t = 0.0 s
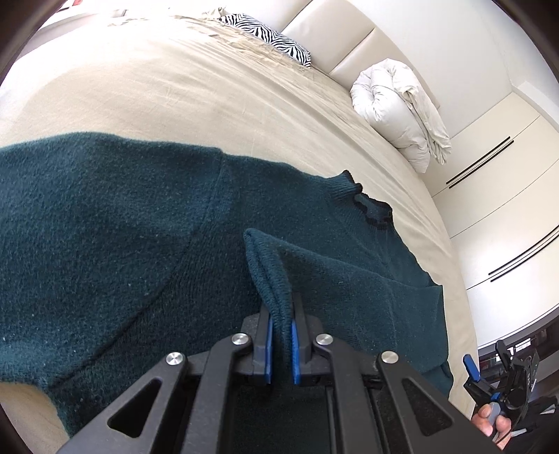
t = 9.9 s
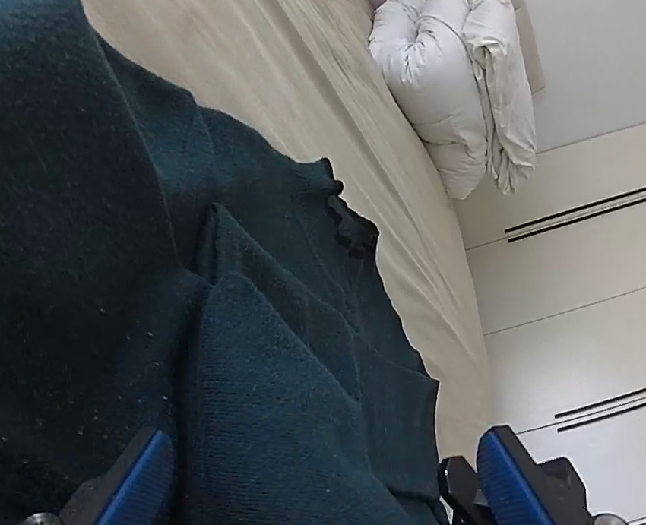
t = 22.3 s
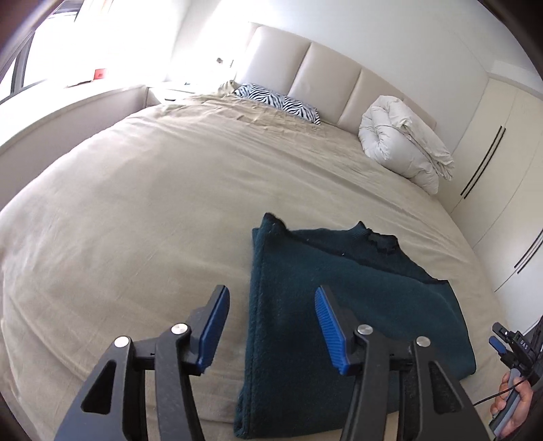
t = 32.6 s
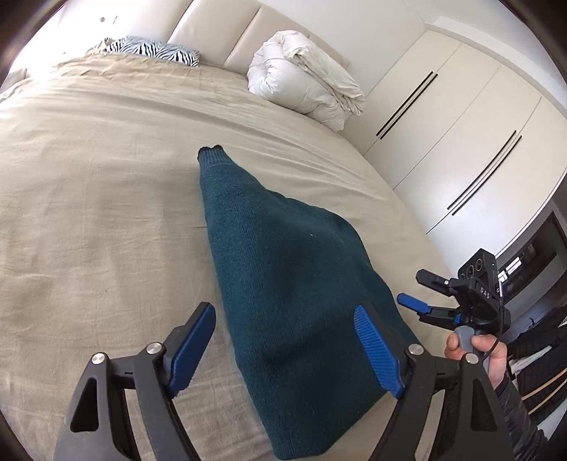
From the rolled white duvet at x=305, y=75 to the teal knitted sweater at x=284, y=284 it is 1104 millimeters.
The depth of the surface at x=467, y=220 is 1175 millimeters.
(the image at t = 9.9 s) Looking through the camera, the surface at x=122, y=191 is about 145 millimeters away.
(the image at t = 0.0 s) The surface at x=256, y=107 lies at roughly 249 millimeters from the camera.
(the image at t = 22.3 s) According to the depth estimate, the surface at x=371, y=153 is 1132 millimeters from the camera.
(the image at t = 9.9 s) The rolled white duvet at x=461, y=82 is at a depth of 1202 millimeters.
